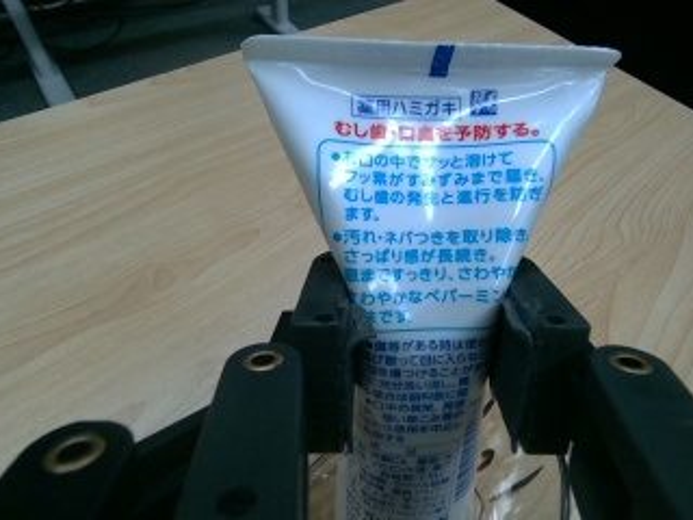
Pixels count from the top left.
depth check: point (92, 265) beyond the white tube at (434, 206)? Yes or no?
Yes
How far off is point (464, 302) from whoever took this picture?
About 3.3 in
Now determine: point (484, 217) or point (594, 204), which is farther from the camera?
Point (594, 204)
